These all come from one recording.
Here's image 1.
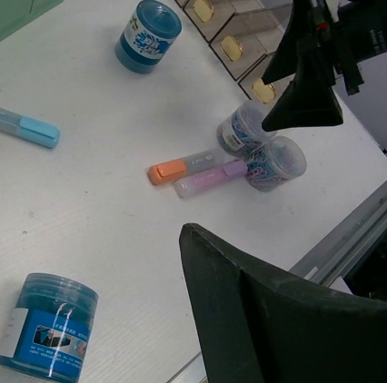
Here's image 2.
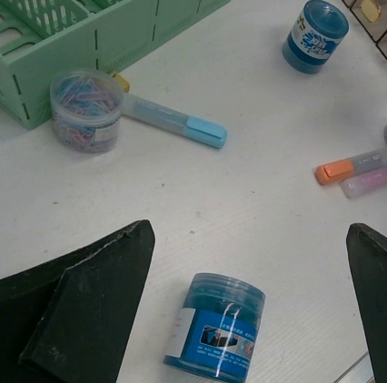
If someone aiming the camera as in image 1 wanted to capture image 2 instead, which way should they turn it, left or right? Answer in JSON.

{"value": "left"}

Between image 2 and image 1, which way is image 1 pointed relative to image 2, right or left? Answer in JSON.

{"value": "right"}

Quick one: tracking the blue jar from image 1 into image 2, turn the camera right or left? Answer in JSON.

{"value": "right"}

